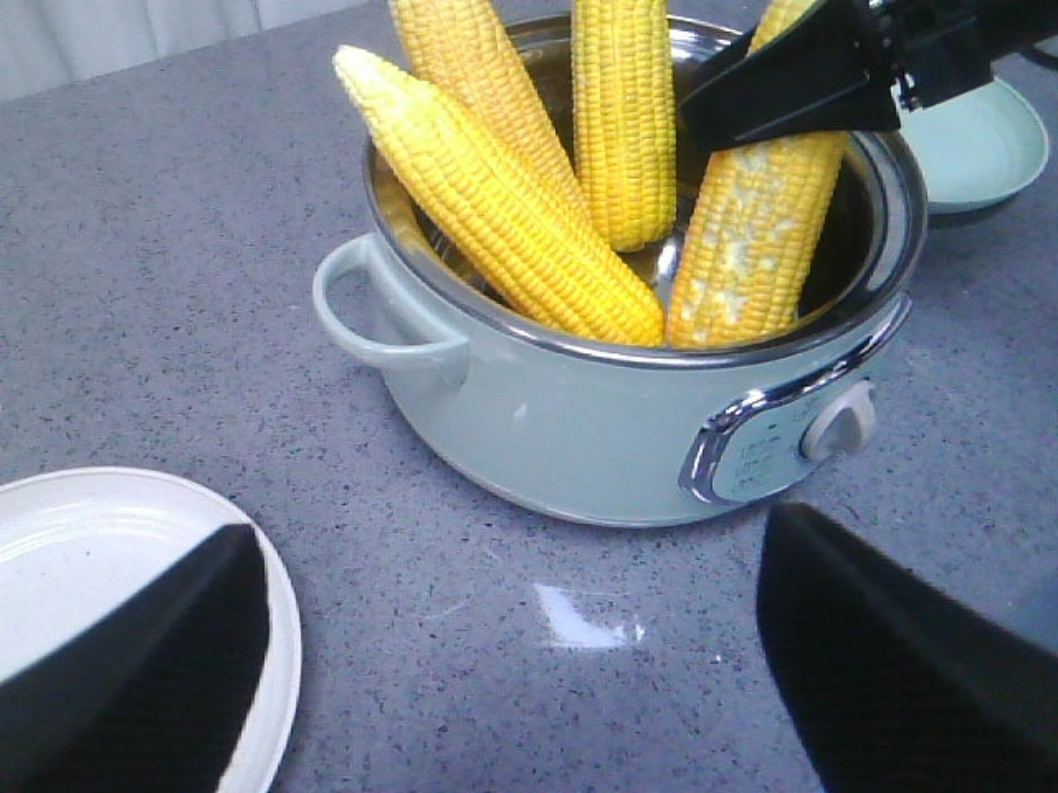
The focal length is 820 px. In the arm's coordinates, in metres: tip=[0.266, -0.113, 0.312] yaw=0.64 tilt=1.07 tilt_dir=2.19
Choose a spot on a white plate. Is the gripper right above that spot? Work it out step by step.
White plate: pixel (100, 547)
Where the gripper would land: below the picture
Error right in the picture ≈ -0.170 m
Error up in the picture ≈ 0.117 m
Picture right, in the arm's axes = (cos(yaw), sin(yaw)) = (cos(0.64), sin(0.64)) = (0.802, 0.597)
Picture up, in the arm's axes = (-sin(yaw), cos(yaw)) = (-0.597, 0.802)
Move = error right × picture right + error up × picture up = -0.170 × (0.802, 0.597) + 0.117 × (-0.597, 0.802) = (-0.206, -0.008) m
Goal = tip + move = (0.266, -0.113) + (-0.206, -0.008) = (0.060, -0.121) m
Length of the move = √((-0.206)² + (-0.008)²) = 0.206 m
Lined up (within 0.02 m)? 0.206 ≥ 0.02, so no
